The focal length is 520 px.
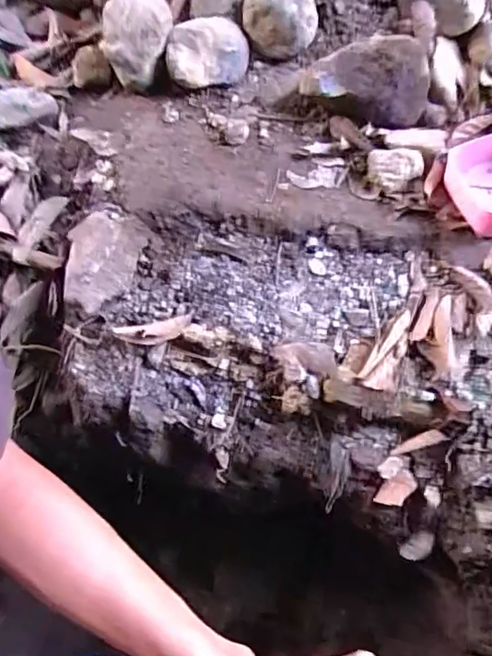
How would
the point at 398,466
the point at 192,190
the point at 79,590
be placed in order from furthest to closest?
the point at 192,190
the point at 398,466
the point at 79,590

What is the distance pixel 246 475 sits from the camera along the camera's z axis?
69.4 cm

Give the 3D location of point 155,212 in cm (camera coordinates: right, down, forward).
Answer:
(-12.0, -15.3, 69.2)

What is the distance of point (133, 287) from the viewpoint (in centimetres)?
68.5

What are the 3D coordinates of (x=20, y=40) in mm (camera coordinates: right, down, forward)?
(-365, -466, 847)

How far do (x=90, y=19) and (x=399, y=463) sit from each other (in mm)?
802

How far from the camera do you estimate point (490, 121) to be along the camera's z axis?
0.693 m

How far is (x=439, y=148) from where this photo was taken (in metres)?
0.692

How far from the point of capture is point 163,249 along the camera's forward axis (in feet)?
2.270

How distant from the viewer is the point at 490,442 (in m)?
0.580

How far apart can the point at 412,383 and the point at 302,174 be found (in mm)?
315

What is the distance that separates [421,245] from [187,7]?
21.90 inches

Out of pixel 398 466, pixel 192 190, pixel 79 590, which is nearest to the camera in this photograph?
pixel 79 590

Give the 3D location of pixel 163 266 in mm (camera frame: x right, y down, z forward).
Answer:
(-108, -81, 688)

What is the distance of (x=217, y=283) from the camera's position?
673mm

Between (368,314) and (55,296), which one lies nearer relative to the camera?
(368,314)

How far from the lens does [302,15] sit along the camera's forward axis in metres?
0.740

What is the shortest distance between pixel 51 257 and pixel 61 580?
479mm

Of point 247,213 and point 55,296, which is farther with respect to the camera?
point 55,296

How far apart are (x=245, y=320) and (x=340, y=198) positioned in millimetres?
205

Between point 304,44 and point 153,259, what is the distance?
15.61 inches

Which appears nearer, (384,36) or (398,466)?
(398,466)

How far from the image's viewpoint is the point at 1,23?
849 millimetres
